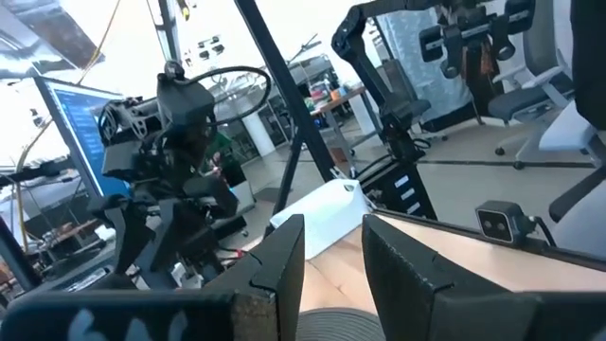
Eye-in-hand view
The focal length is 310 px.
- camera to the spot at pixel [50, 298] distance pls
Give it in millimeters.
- ~35 mm
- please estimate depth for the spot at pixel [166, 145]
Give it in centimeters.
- ~38.7 cm
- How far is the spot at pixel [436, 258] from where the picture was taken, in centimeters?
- ~7.2 cm
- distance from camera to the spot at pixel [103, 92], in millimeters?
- ~1014 mm
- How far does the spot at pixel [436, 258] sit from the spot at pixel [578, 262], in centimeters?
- ~36.4 cm
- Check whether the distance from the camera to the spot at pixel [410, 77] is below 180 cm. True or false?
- false
